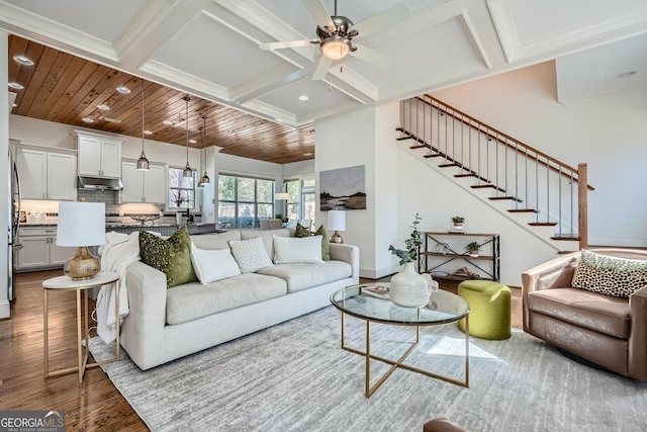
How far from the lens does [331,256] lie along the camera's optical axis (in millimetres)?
4047

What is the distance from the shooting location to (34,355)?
229 centimetres

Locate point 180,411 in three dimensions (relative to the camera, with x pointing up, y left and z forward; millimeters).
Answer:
(-1076, 789, 1637)

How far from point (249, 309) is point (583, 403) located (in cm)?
233

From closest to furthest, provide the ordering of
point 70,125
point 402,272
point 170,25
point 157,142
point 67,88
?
point 402,272, point 170,25, point 67,88, point 70,125, point 157,142

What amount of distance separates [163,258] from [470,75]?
4.18m

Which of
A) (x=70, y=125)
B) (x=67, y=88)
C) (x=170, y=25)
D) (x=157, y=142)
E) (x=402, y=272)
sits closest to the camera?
(x=402, y=272)

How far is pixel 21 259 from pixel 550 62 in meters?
9.72

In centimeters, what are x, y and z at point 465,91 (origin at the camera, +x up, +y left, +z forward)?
(244, -278, 582)

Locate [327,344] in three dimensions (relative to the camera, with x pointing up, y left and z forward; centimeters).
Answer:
(-107, -3, 247)

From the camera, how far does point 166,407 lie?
1671 millimetres

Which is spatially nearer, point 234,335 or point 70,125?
point 234,335

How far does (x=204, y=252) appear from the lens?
2.80 m

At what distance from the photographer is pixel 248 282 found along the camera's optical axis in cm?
269

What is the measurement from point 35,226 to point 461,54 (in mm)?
7621

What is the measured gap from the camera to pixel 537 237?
4.31 m

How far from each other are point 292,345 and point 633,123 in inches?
227

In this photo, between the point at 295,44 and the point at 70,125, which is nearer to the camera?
the point at 295,44

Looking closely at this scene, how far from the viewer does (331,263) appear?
3682 millimetres

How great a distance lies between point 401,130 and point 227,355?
480 centimetres

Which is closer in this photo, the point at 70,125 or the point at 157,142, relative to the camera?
the point at 70,125

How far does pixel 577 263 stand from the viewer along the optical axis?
8.97 feet

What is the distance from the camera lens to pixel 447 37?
3.27m
